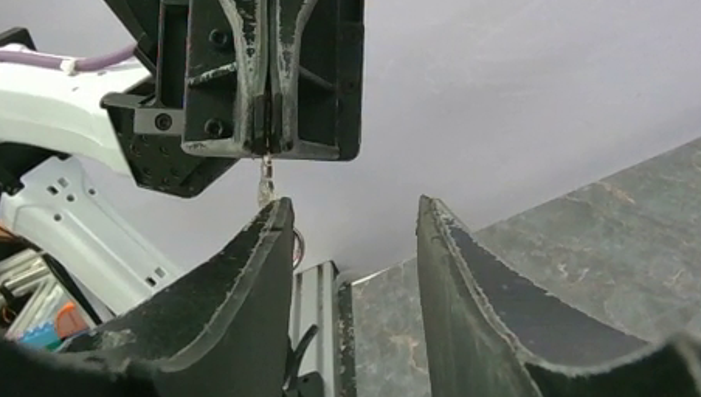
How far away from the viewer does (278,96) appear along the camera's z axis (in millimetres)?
161

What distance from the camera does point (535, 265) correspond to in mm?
688

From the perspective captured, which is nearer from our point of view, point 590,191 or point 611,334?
point 611,334

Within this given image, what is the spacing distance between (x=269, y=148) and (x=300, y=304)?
26.78 inches

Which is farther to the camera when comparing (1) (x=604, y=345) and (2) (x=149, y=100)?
(2) (x=149, y=100)

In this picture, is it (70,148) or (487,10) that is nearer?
(70,148)

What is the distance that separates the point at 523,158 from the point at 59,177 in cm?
54.4

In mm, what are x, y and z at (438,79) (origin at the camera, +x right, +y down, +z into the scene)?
(104, -142, 786)

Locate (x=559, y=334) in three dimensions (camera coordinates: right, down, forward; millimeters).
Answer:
(23, 15, 76)

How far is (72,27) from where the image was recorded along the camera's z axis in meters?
0.744

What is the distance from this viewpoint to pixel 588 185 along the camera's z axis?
77.1cm

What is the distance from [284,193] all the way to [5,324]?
2.578ft

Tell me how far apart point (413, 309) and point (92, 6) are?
0.486 metres

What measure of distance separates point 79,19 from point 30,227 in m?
0.333

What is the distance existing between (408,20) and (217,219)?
1.117 ft

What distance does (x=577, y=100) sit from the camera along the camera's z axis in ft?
2.631

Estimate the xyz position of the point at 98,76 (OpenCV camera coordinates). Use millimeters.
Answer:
(-154, -75, 405)

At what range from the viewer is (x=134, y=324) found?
0.269ft

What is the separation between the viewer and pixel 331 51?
0.227 m

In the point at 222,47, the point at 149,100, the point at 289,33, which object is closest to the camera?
the point at 289,33

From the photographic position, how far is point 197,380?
0.203 feet

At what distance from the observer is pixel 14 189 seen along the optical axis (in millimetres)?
496

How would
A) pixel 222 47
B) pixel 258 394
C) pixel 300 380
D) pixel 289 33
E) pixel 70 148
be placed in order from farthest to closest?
pixel 300 380 → pixel 70 148 → pixel 222 47 → pixel 289 33 → pixel 258 394
